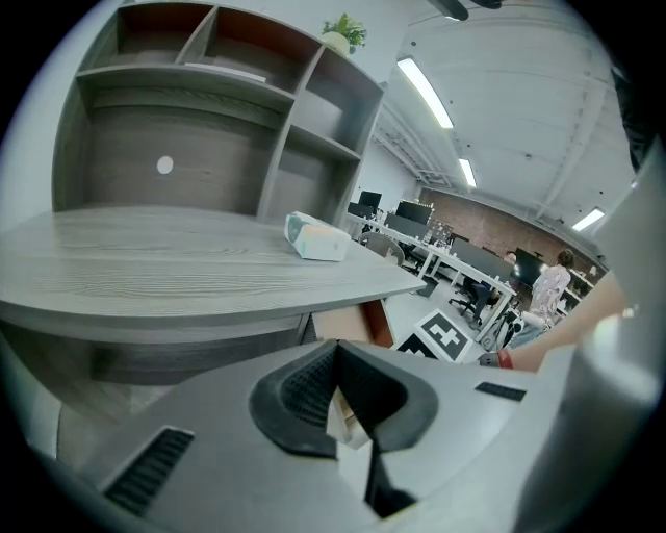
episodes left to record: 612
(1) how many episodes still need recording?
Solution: 612 episodes
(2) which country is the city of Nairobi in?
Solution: Kenya
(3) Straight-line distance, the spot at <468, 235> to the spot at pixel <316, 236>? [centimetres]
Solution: about 527.3cm
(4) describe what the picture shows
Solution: A fisheye view over a gripper shows a grey wood-look desk with shelves, with an office and a couple of people in the background.
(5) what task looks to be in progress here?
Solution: Possibly putting something in a drawer
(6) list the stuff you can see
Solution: A desk with shelves, a tissue-box-like carton, a green plant, black-and-white markers, office desks, monitors, ceiling lights and people.
